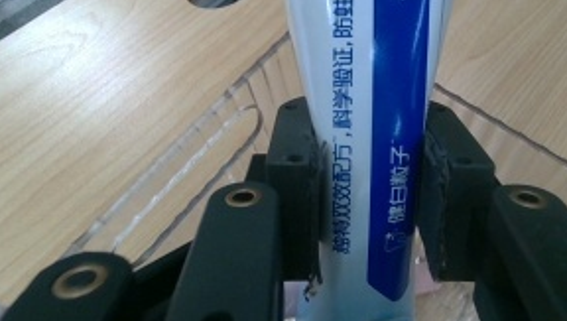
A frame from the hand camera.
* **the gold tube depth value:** Not in frame.
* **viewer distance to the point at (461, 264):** 8 centimeters.
